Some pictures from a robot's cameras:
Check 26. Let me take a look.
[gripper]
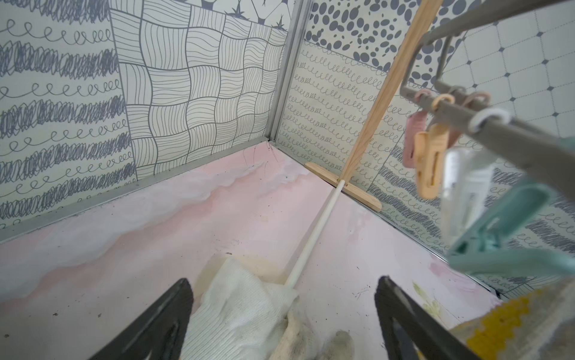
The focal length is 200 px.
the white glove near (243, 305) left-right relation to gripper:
left
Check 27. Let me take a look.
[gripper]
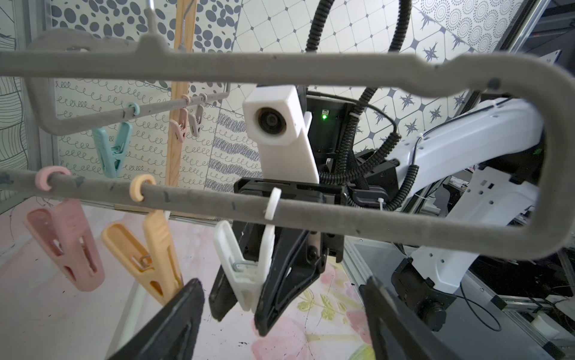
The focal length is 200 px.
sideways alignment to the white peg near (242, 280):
left 2 centimetres
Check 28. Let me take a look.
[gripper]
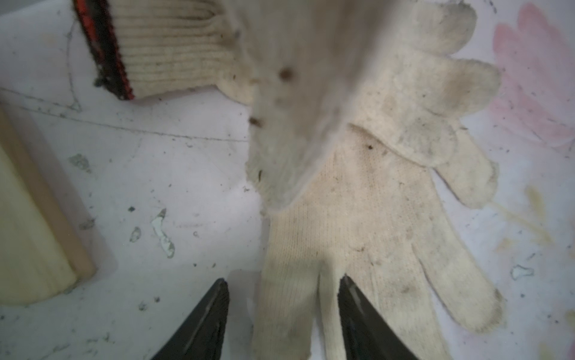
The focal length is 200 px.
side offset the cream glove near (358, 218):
right 4 centimetres
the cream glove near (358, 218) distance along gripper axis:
3 centimetres
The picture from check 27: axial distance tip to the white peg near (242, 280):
1 centimetre
